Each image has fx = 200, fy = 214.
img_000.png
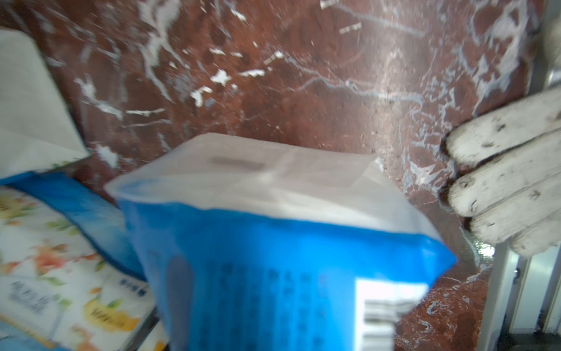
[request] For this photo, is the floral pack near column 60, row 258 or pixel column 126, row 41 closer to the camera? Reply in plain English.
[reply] Closer: the floral pack near column 60, row 258
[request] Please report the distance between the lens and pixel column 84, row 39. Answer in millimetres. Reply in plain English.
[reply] About 150 mm from the camera.
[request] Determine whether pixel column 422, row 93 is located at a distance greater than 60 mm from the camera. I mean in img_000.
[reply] yes
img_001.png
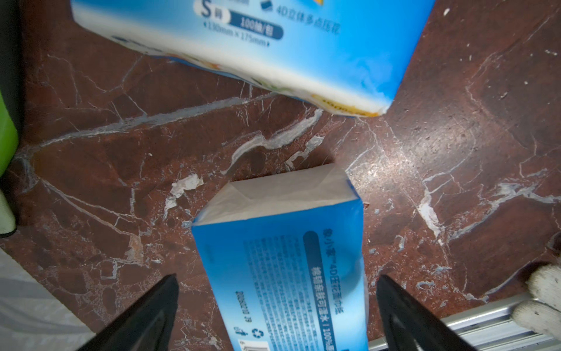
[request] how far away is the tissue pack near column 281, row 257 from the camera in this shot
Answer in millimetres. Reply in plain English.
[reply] Somewhere near 99 mm.
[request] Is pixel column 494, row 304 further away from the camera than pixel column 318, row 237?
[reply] yes
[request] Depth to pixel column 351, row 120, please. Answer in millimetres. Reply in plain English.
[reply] 144 mm from the camera.
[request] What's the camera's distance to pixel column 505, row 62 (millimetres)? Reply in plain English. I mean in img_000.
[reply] I'd estimate 135 mm.
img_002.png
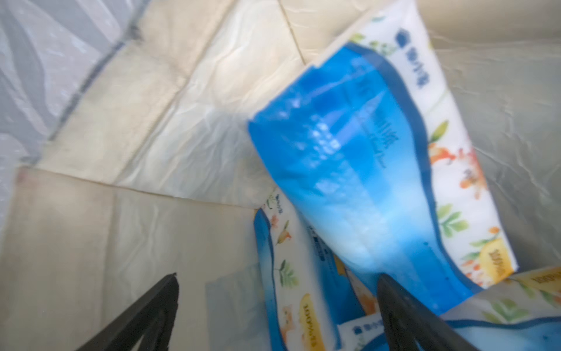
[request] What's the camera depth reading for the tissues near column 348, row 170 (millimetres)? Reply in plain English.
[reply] 68 mm from the camera.
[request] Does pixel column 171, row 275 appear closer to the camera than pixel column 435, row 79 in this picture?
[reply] no
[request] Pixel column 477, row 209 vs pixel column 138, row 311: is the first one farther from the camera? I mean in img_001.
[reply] yes
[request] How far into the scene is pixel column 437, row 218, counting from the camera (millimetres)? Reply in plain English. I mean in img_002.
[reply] 80 mm, roughly.
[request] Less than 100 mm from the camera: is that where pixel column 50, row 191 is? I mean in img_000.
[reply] no
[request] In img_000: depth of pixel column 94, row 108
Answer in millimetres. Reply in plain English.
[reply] I'd say 165 mm.
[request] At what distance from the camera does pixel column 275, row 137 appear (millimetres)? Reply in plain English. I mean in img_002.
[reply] Around 66 mm.
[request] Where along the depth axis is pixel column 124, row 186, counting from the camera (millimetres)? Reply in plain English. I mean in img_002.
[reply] I'd say 101 mm.
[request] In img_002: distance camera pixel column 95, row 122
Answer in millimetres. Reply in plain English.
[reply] Its depth is about 77 mm.
